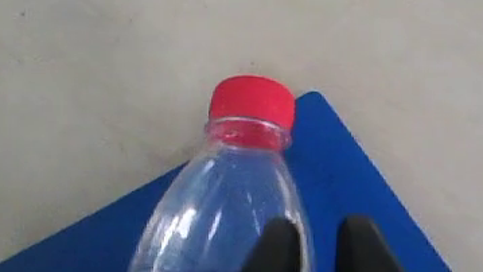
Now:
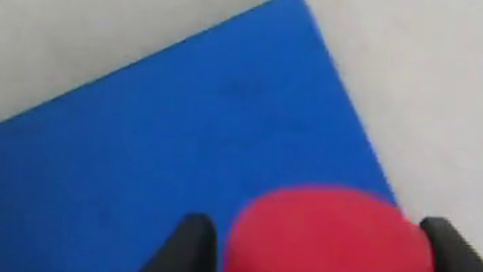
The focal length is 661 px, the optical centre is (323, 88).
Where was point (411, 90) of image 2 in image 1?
[409, 148]
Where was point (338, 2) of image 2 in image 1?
[346, 94]
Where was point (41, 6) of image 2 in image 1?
[138, 127]
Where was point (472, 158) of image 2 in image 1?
[466, 191]
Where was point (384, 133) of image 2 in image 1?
[395, 182]
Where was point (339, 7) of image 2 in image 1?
[348, 98]
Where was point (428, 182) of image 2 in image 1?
[435, 214]
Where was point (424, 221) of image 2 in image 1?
on the gripper
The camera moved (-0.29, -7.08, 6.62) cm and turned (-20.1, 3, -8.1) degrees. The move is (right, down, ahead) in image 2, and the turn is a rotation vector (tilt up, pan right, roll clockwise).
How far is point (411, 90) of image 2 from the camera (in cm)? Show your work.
Match in image 1: (409, 148)
Lens distortion: small
With the camera's turn undone = (409, 148) rotated by (20.1, -3, 8.1) degrees = (383, -77)
Shift in y = -77 - 90 = -167 px
Pixels from centre = -77 - 88 = -165 px
Depth = (focal length * move down - pixels from centre * move ahead) / shift = (661 * (-7.08) - (-165) * 6.62) / (-167) = (-4679.88 - (-1092.3)) / (-167) = -3587.58 / (-167) = 21.5 cm
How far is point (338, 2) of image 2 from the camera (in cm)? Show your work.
Match in image 1: (346, 94)
Lens distortion: small
With the camera's turn undone = (346, 94) rotated by (20.1, -3, 8.1) degrees = (328, -145)
Shift in y = -145 - 2 = -147 px
Pixels from centre = -145 - 88 = -233 px
Depth = (focal length * move down - pixels from centre * move ahead) / shift = (661 * (-7.08) - (-233) * 6.62) / (-147) = (-4679.88 - (-1542.46)) / (-147) = -3137.42 / (-147) = 21.3 cm
